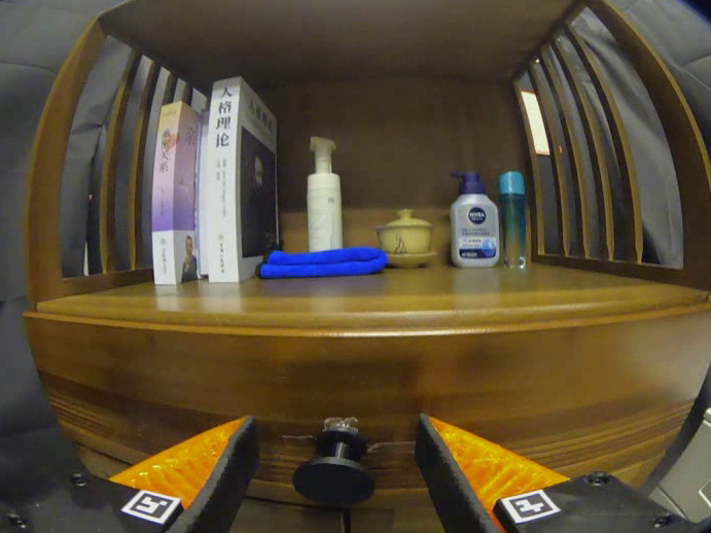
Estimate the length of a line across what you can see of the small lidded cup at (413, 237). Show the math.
Physical size ≈ 6.8 cm
Endpoints: (379, 239), (432, 237)
Apparent size = √((432 - 379)² + (239 - 237)²) = 53 px
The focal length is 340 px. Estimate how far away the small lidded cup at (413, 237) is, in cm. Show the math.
Depth = focal length × physical size / apparent size = 340 × 6.8 / 53 = 43.6 cm
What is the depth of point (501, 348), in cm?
15.1
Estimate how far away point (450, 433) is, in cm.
12.6
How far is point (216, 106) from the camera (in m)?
0.305
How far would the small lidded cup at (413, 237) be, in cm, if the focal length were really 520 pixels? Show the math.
Depth = focal length × physical size / apparent size = 520 × 6.8 / 53 = 66.7 cm
